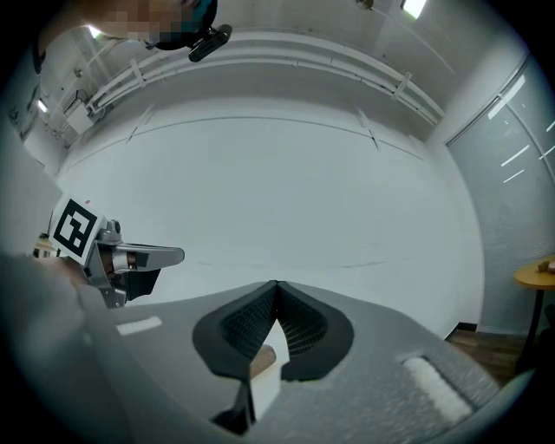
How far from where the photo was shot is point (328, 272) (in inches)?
23.02

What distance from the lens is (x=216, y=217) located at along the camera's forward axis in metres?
0.62

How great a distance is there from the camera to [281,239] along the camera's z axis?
0.62m

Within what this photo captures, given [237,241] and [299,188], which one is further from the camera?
[299,188]

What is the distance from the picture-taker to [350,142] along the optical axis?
858 millimetres

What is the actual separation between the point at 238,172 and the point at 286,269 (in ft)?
1.89

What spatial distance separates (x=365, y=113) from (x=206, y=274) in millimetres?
2043

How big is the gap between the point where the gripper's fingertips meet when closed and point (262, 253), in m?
0.50

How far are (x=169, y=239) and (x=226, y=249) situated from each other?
1.076 ft

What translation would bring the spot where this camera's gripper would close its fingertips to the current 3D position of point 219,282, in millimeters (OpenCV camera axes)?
(-259, 231, 430)

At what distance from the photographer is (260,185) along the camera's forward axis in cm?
69.1

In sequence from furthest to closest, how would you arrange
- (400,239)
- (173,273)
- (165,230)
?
1. (400,239)
2. (165,230)
3. (173,273)

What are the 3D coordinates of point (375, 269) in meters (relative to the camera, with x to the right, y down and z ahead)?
(0.530, 0.270, 0.599)

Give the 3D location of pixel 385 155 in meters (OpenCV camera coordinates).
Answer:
(0.915, -0.551, 0.868)

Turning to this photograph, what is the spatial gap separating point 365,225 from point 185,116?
1628 millimetres

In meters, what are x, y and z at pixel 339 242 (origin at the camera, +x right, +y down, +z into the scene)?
(0.314, 0.115, 0.632)

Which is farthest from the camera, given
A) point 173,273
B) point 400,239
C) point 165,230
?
point 400,239

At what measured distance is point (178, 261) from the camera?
16.9 centimetres

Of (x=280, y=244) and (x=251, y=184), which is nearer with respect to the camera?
(x=280, y=244)

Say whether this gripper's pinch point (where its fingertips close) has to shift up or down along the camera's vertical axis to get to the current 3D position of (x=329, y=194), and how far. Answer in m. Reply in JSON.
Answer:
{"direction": "up", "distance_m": 0.197}

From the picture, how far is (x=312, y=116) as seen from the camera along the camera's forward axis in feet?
2.94

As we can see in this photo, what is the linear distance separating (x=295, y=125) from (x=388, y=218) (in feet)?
3.04

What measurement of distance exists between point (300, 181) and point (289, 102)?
0.96 metres

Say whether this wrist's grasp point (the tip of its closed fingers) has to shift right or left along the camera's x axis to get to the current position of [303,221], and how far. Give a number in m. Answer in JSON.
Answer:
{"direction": "right", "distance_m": 0.132}

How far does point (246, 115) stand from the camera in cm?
84.3

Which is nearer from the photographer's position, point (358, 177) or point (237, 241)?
point (237, 241)

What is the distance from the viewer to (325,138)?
0.84 metres
